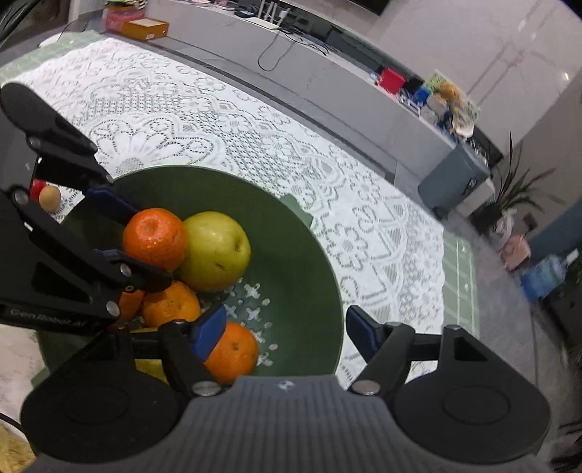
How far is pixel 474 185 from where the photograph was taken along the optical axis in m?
1.17

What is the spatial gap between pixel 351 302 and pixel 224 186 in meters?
0.18

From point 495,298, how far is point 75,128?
1815mm

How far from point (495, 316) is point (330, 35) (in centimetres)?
197.6

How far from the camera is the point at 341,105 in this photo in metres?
1.42

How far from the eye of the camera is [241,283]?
9.75 inches

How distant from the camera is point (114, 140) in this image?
0.908 ft

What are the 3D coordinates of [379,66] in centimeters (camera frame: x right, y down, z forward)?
(58.8, -114.2, 138.9)

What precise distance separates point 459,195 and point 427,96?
0.66 metres

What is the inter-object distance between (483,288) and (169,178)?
1.61 metres

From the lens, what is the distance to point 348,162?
0.45 m

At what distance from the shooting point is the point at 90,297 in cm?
8.2

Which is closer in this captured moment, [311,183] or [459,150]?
[311,183]

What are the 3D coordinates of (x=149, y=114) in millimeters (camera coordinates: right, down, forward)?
(-198, -188, 325)

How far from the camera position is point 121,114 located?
0.999ft

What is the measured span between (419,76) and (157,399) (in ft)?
6.20

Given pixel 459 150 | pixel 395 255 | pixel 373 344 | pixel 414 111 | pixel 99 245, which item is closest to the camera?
pixel 373 344

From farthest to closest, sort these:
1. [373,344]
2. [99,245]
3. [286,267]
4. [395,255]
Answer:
[395,255] → [286,267] → [99,245] → [373,344]

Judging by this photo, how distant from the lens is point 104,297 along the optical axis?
0.09m

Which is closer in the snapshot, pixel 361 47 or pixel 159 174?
pixel 159 174

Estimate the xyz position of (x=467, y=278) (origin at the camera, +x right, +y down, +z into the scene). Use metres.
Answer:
(0.333, 0.062, 0.422)

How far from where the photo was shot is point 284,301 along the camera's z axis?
226mm

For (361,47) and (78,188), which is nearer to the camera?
(78,188)
